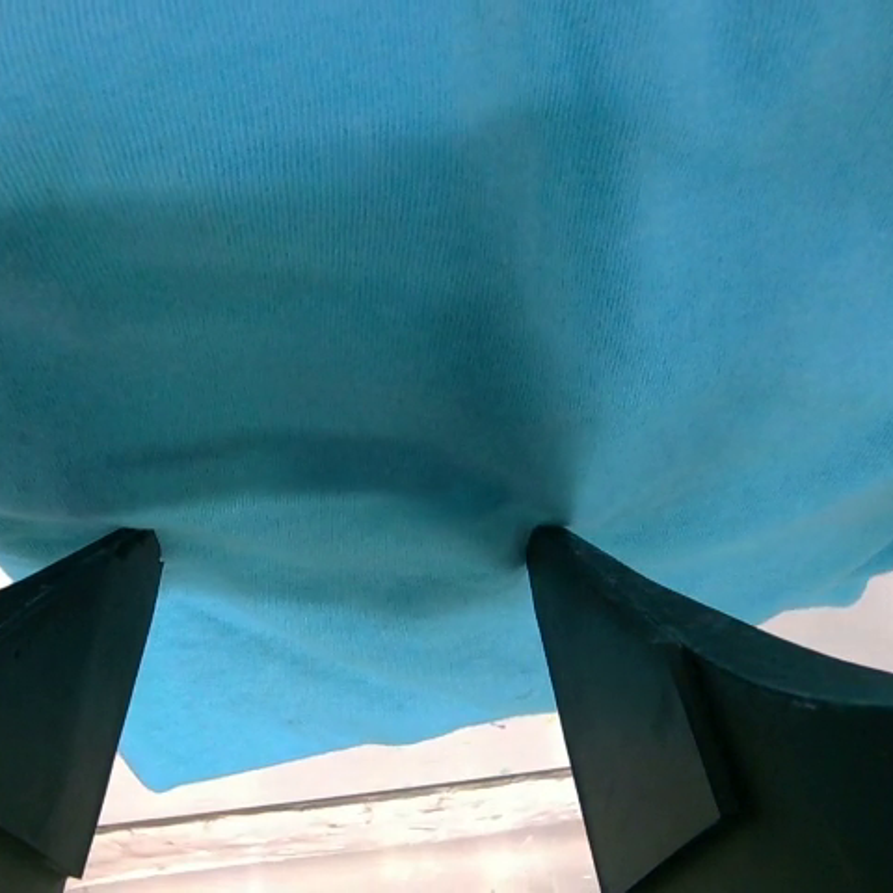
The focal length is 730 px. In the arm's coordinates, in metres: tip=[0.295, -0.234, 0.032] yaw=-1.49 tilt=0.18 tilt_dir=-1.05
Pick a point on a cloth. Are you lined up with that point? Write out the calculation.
Cloth: pixel (345, 293)
Going straight down, the gripper lands at: (339, 536)
Gap right in the image: about 0.002 m
Gap up in the image: about 0.061 m
Image right, in the arm's axes = (cos(yaw), sin(yaw)) = (cos(-1.49), sin(-1.49)) = (0.081, -0.997)
Image up, in the arm's axes = (-sin(yaw), cos(yaw)) = (0.997, 0.081)
Move = gap right * image right + gap up * image up = 0.002 * (0.081, -0.997) + 0.061 * (0.997, 0.081) = (0.061, 0.003) m
Goal = tip + move = (0.295, -0.234) + (0.061, 0.003) = (0.356, -0.231) m
Length of the move = sqrt(0.061^2 + 0.003^2) = 0.061 m
Lined up (within 0.02 m)? 0.061 >= 0.02, so no
